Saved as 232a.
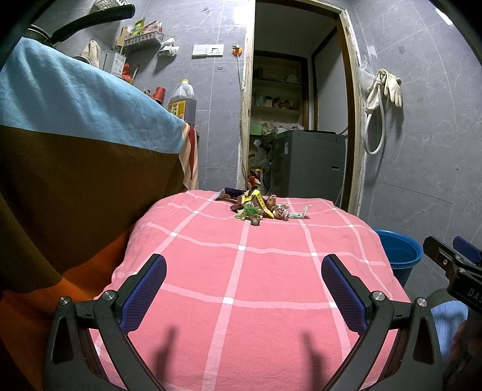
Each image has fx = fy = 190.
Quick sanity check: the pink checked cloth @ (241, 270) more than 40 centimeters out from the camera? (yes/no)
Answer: no
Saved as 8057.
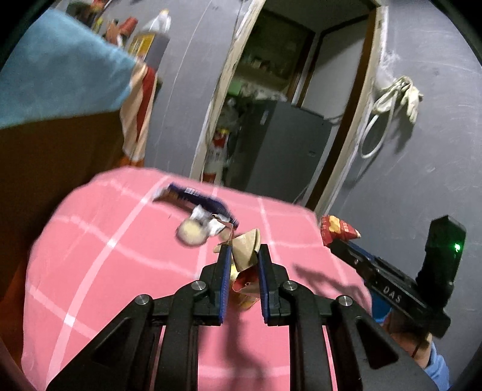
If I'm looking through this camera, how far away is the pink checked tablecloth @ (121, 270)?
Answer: Around 14.5 centimeters.
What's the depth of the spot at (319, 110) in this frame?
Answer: I'd estimate 135.2 centimeters.
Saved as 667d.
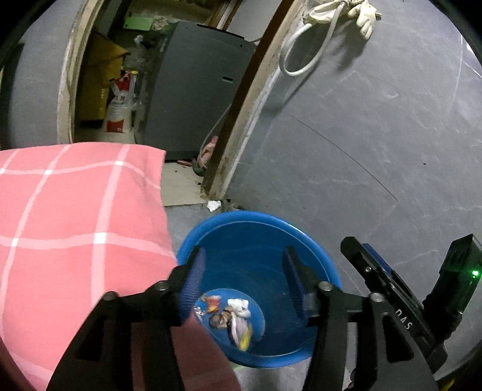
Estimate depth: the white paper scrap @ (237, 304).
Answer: Depth: 43.5 centimeters.
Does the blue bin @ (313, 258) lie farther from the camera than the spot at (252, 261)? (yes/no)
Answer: no
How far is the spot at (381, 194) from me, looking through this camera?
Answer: It's roughly 43.7 centimeters from the lens.
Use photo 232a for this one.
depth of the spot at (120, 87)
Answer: It's about 19.3 centimeters away.
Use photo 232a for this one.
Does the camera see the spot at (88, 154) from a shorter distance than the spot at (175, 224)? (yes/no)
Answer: yes
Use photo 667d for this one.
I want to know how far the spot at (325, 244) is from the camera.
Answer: It's about 60.8 centimeters away.
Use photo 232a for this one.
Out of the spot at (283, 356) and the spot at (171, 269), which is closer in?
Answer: That would be the spot at (283, 356).
